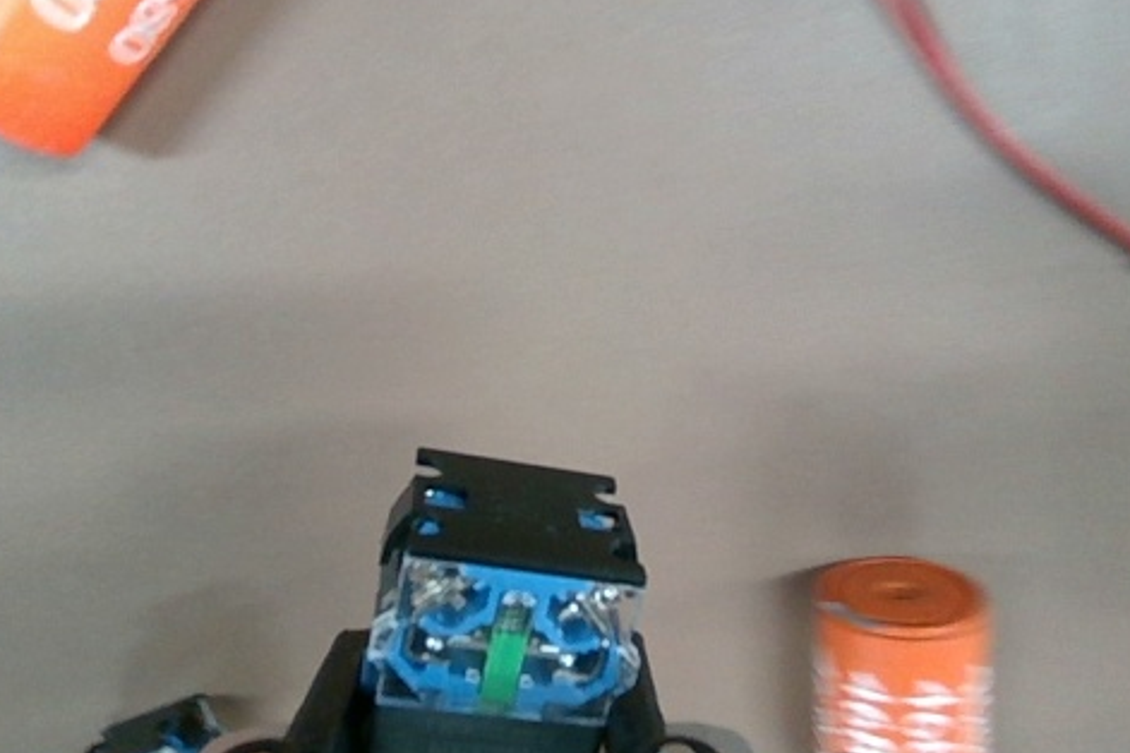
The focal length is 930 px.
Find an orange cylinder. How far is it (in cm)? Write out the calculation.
Location: (903, 622)
Edge pixels: (814, 695), (989, 695)
Size in the image = 989 − 814 = 175 px
Actual size ≈ 4.7 cm
Depth = focal length × actual size ÷ size in the image = 930 × 4.7 ÷ 175 = 25.0 cm
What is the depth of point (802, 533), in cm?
28.3
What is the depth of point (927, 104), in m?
0.26
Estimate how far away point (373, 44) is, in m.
0.25
